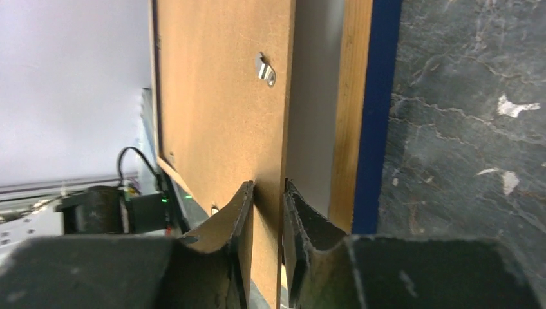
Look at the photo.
What distance is pixel x=305, y=297 from the camera at? I need it in centimetres. Answer in JSON.
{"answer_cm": 6.3}
What distance separates pixel x=545, y=106 from the camera? I need it in centimetres. Answer in JSON.
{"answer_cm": 8.4}
How far is it from pixel x=218, y=81 over to pixel x=545, y=106? I need it in centimetres. Answer in JSON.
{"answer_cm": 18.0}
Assess if pixel x=320, y=155 is at a larger distance from the camera than pixel x=200, y=69. Answer in JSON.
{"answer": false}
what is distance of pixel x=404, y=125 to the camera
I need it in centimetres. Answer in JSON.
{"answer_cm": 12.3}
I need the actual distance from pixel x=320, y=155 to pixel x=406, y=184, not the on-screen one. I need it in centimetres. Answer in JSON.
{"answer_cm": 5.3}
Distance, pixel x=305, y=297 to pixel x=404, y=125? I need it in centimetres. Answer in JSON.
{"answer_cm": 9.1}
